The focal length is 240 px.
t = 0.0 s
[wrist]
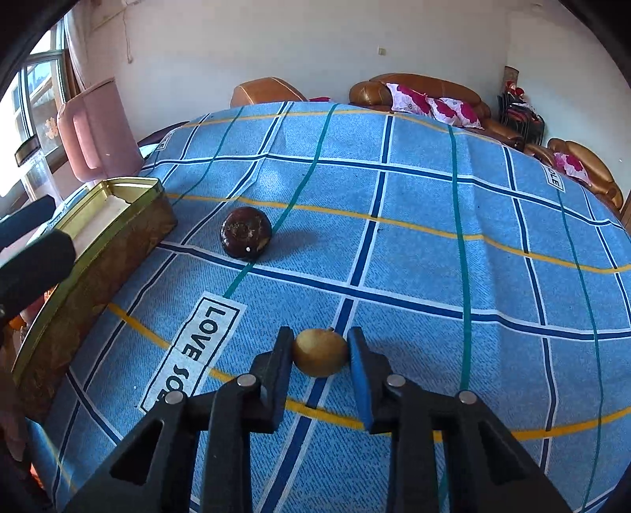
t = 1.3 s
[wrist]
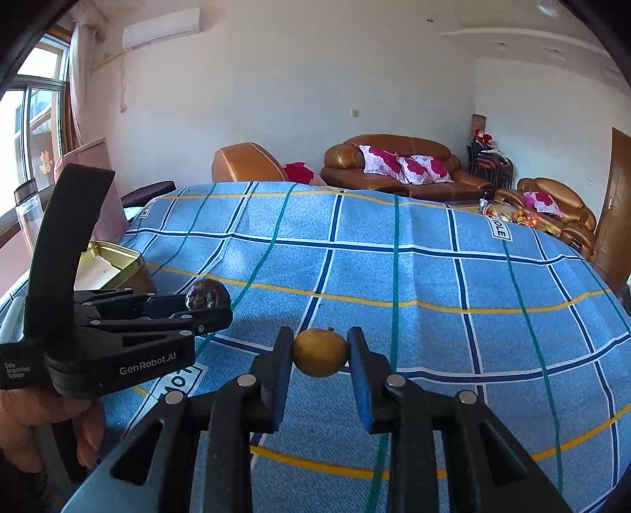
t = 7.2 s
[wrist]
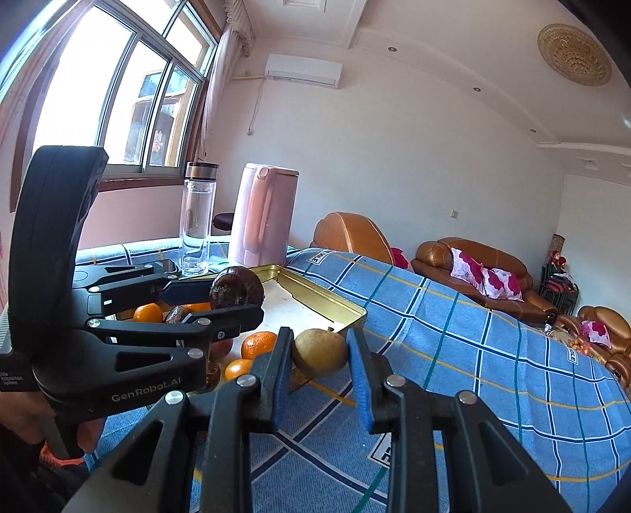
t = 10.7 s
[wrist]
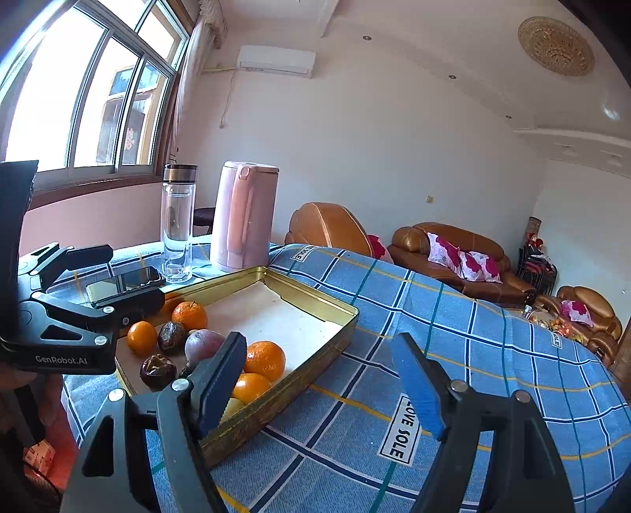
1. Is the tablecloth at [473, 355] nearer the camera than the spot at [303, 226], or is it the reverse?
tablecloth at [473, 355]
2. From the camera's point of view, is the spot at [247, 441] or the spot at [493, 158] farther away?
spot at [493, 158]
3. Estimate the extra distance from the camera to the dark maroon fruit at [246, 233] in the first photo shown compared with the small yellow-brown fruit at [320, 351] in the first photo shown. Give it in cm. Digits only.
6.5
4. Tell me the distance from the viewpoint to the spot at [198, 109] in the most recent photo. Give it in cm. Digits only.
190.2
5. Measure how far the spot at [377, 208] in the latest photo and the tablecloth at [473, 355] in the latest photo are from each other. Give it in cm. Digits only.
249.5
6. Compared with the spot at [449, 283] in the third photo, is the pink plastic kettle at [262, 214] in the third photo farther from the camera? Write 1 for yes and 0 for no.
0
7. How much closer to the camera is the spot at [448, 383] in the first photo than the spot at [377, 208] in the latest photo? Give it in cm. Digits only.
252.6
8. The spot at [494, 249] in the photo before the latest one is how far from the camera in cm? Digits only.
252.9
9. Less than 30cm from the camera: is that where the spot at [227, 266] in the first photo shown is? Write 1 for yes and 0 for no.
1
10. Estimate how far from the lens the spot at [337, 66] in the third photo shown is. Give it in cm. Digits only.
183.5
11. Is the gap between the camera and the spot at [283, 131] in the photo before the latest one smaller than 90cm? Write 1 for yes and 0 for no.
0
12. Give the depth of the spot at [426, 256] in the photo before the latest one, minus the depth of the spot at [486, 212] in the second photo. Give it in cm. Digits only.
113.1
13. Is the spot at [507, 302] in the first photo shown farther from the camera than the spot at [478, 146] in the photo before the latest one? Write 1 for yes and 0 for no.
0
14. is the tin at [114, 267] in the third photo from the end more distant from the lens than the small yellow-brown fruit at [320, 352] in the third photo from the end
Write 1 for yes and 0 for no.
1
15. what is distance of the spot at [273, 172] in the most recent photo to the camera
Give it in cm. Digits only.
45.7
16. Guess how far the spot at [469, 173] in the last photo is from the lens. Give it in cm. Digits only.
261.7
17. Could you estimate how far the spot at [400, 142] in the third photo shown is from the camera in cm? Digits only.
229.4
